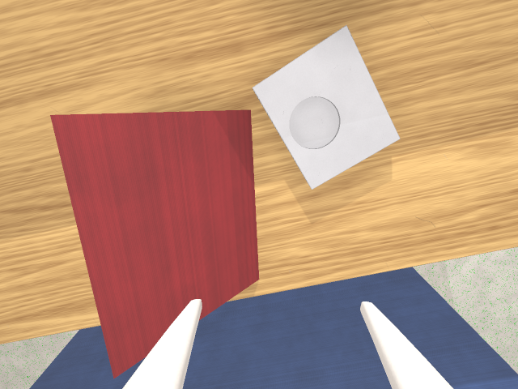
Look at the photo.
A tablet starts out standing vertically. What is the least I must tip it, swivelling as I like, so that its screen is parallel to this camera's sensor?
Approx. 74 degrees.
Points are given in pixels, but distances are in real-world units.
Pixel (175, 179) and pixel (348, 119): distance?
Approx. 132 millimetres.
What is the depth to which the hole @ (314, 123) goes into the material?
Approx. 3 millimetres.
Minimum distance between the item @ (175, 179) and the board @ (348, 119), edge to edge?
Approx. 9 millimetres.
